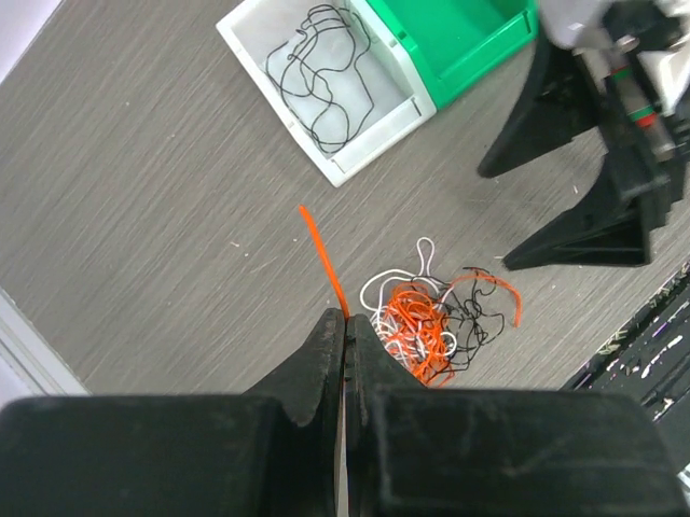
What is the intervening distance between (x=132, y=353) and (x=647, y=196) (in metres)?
0.510

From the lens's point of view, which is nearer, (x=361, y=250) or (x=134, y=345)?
(x=361, y=250)

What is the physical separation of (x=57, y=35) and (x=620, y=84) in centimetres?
62.2

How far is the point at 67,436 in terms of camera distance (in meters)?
0.033

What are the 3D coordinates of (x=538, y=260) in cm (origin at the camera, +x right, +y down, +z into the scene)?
(11.9, 0.1, 28.3)

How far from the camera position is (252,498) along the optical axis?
0.033m

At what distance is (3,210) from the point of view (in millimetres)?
568

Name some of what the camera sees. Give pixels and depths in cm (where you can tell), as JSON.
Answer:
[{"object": "white bin", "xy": [381, 138], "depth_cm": 43.7}, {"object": "orange strand", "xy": [322, 253]}]

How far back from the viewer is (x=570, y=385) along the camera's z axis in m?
0.427

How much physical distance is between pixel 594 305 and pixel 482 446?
1.485 feet

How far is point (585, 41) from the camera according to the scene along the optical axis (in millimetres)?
174

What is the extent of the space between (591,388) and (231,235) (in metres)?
0.387

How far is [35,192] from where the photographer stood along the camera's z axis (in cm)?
56.0

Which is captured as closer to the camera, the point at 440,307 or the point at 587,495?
the point at 587,495

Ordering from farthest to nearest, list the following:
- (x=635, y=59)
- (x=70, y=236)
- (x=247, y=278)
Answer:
(x=70, y=236)
(x=247, y=278)
(x=635, y=59)

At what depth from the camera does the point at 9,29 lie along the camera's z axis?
21.86 inches

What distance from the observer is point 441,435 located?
0.107ft

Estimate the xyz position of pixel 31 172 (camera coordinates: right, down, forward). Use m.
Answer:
(-0.378, -0.103, 0.562)
